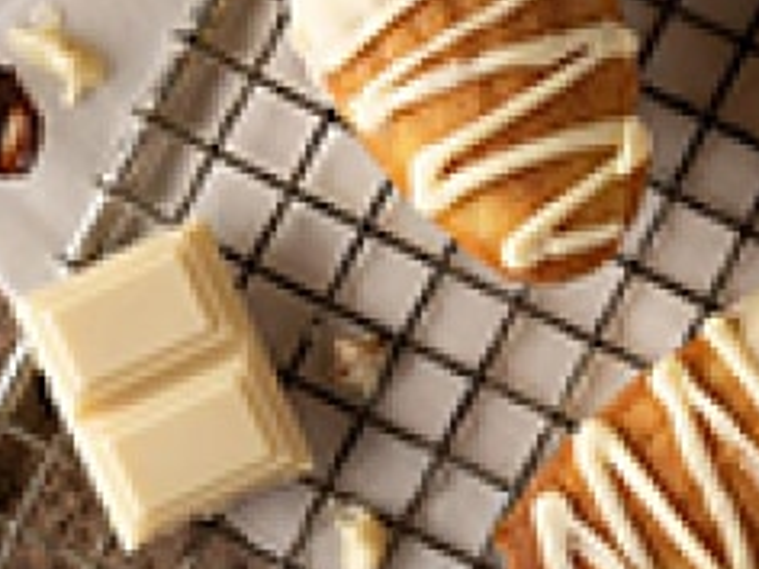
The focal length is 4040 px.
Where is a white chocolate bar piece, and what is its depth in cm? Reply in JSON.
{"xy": [165, 384], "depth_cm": 55.1}
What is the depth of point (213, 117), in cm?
56.8
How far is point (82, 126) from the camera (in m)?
0.571
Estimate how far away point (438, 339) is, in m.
0.567
